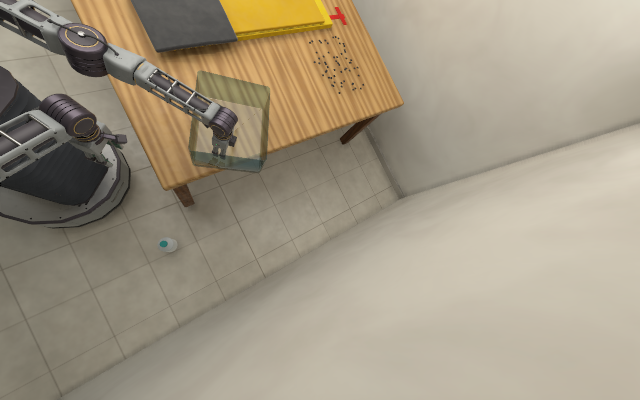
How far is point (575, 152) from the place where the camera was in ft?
3.627

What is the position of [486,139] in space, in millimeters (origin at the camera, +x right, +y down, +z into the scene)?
(1049, -381, 1593)

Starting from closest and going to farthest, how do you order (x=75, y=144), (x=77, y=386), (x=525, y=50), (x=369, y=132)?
(x=75, y=144) < (x=525, y=50) < (x=77, y=386) < (x=369, y=132)

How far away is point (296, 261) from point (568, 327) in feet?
5.380

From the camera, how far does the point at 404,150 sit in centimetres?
217.5

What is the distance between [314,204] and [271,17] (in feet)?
4.219

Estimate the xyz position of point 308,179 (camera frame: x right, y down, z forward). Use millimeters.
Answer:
(-97, -173, 2139)

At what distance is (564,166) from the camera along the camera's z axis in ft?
3.262

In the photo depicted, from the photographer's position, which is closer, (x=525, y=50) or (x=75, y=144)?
(x=75, y=144)

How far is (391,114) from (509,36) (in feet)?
3.018

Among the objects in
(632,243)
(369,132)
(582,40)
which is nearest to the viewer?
(632,243)

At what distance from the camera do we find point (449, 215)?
1.109 meters

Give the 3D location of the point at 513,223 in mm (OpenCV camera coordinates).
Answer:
(554, 67, 724)

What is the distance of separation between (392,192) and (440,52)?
47.35 inches

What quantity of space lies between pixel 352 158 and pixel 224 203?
119.1 centimetres

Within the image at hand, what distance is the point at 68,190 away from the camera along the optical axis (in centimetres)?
116.0

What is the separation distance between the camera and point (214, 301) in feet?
5.575

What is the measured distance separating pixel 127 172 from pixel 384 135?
77.44 inches

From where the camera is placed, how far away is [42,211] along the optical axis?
1.274 meters

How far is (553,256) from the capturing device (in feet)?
1.629

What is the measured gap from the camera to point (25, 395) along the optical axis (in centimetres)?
130.0

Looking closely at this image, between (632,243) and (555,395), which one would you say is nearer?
(555,395)

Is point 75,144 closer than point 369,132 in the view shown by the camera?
Yes
